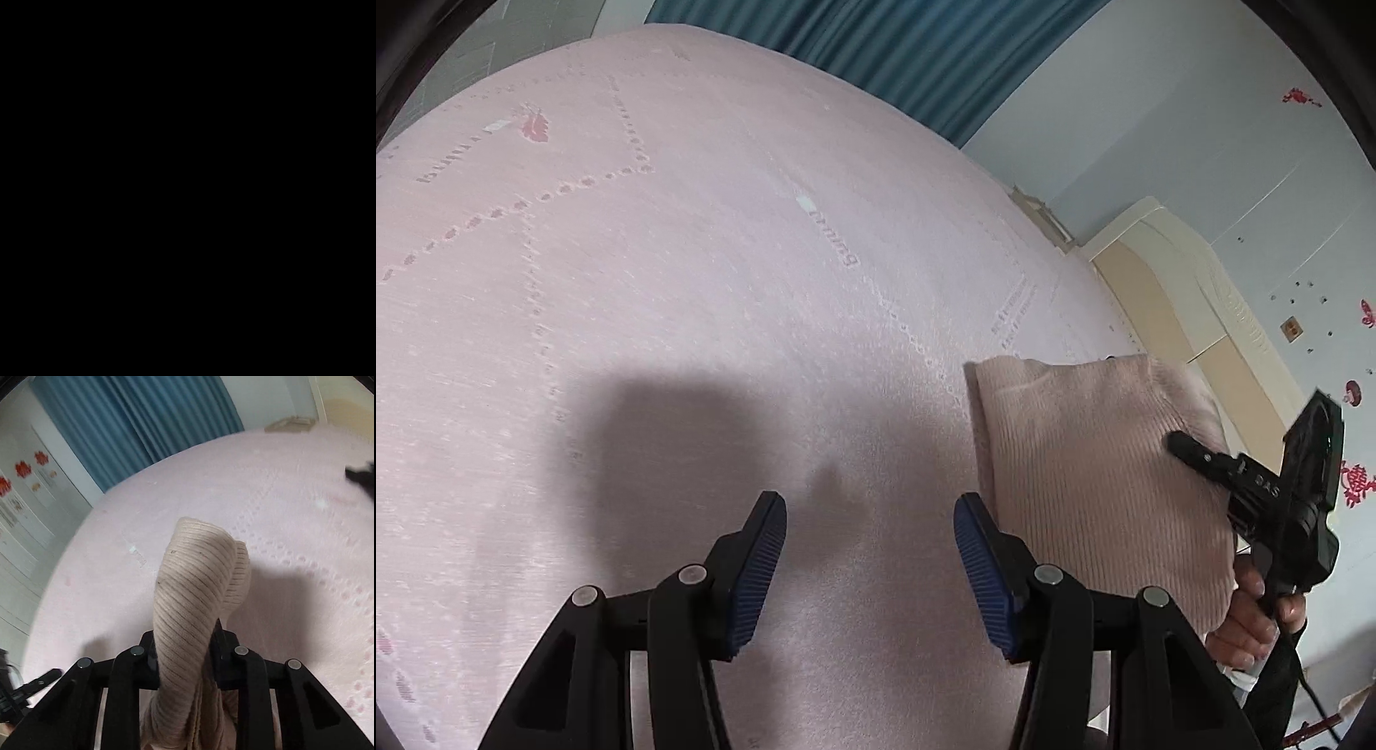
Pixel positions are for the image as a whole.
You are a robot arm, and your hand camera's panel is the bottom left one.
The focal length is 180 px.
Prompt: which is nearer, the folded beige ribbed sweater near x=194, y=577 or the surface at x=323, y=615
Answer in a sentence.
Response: Of the folded beige ribbed sweater near x=194, y=577 and the surface at x=323, y=615, nearest the camera position is the folded beige ribbed sweater near x=194, y=577.

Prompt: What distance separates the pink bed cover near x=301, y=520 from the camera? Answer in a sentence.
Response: Relative to the camera, the pink bed cover near x=301, y=520 sits at a depth of 31 centimetres.

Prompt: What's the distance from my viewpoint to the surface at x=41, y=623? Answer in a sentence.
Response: The range from the camera to the surface at x=41, y=623 is 54 centimetres.

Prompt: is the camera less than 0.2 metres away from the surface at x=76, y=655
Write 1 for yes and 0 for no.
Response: 0

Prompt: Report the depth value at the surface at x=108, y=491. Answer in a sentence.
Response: The distance from the camera to the surface at x=108, y=491 is 137 centimetres.

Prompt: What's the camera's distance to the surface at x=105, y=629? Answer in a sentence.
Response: From the viewpoint of this photo, the surface at x=105, y=629 is 35 centimetres away.

